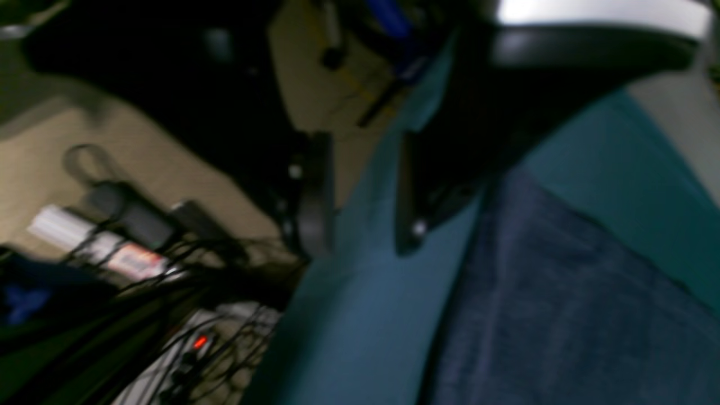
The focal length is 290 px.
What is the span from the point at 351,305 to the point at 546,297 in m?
0.17

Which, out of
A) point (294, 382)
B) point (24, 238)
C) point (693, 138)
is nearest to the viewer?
point (294, 382)

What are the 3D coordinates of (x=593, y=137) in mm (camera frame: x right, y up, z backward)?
(229, 63, -296)

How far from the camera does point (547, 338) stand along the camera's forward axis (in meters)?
0.23

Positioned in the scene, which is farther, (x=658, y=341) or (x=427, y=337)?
(x=658, y=341)

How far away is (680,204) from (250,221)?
0.92m

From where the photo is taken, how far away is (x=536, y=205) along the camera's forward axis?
0.25 metres

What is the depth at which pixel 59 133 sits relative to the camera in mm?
771

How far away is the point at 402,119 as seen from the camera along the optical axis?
0.769 ft

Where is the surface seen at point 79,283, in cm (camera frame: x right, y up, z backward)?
(-19.0, -5.5, -20.3)

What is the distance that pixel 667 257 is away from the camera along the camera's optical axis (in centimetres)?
31.6

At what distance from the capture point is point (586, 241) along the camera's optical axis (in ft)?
0.88

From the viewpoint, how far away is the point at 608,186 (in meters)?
0.29

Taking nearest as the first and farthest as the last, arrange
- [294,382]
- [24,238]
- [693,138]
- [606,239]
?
[294,382] < [606,239] < [693,138] < [24,238]

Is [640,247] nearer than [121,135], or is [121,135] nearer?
[640,247]

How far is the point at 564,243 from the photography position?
257 millimetres

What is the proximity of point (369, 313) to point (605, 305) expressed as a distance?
22.5 cm

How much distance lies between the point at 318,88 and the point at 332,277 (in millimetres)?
985

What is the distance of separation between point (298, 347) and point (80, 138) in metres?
0.97

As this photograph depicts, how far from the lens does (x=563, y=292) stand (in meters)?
0.25

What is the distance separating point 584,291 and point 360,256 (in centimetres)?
20.6

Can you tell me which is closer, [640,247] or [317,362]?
[317,362]

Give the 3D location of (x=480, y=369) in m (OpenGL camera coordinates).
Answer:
(0.081, -0.114, -0.203)
